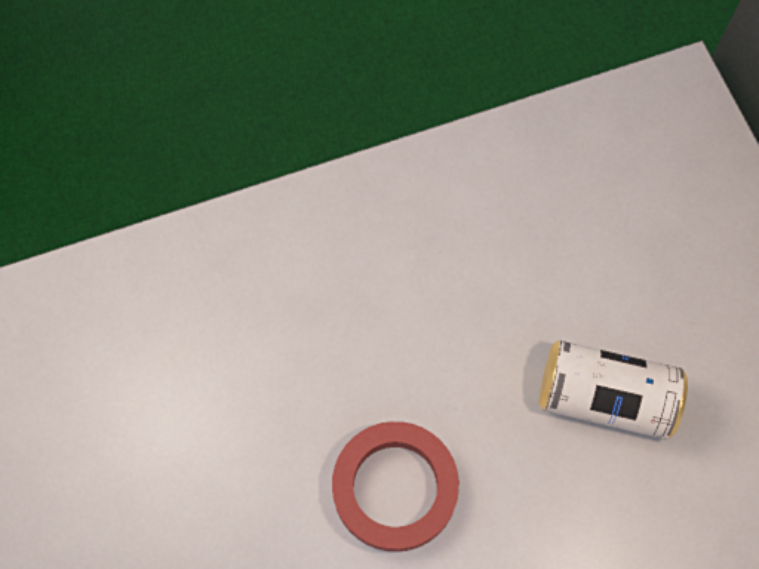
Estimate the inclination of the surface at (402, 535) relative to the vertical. Approx. 90°.
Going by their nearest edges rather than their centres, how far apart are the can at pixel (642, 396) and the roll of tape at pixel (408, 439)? Approx. 9.3 cm.
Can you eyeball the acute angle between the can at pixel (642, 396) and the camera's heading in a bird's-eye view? Approx. 76°.
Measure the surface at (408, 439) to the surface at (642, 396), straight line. Approx. 21.2 cm.
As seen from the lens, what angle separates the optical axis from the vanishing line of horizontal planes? Approx. 69°.
